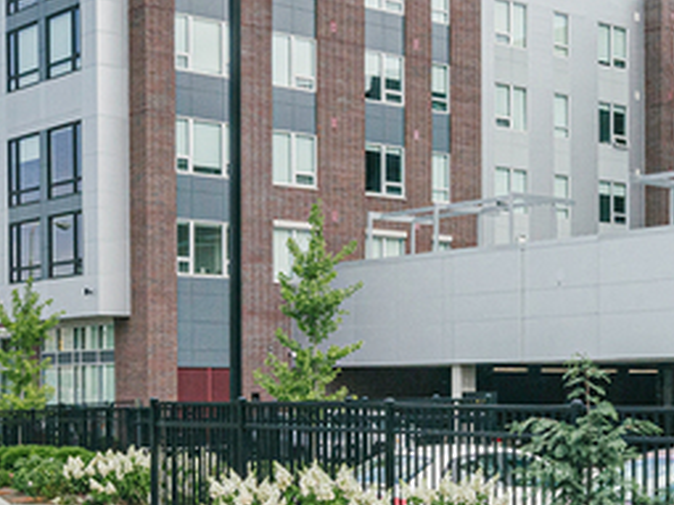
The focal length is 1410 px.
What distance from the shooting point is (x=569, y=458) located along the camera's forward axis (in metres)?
10.6

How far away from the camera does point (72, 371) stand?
49.3 meters

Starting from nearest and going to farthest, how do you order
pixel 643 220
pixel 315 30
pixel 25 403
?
pixel 25 403 → pixel 315 30 → pixel 643 220

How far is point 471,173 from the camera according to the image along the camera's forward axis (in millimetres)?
52598

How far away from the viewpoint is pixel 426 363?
4512 cm

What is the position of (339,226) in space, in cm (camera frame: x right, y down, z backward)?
(12, -91, -4904)

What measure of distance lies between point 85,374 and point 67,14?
1195cm

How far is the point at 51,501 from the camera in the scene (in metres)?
25.4

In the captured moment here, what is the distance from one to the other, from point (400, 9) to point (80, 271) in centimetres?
1460

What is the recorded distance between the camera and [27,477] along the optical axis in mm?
25289

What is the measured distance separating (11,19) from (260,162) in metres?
10.8

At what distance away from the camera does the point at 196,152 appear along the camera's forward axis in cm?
4688

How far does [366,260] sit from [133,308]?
25.6 ft

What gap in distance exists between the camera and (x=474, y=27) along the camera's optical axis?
5274cm

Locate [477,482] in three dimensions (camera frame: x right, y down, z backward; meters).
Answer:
(1.14, 1.88, -11.44)

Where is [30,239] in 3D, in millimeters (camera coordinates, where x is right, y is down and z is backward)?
(-10523, -447, -50250)

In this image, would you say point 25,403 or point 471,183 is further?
point 471,183

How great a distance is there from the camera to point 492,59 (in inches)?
2147

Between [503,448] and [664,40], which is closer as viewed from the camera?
[503,448]

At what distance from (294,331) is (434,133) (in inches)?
380

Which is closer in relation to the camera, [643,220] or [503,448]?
[503,448]

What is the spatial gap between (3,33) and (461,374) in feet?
66.8

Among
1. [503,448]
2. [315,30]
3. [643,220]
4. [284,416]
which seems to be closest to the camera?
[503,448]
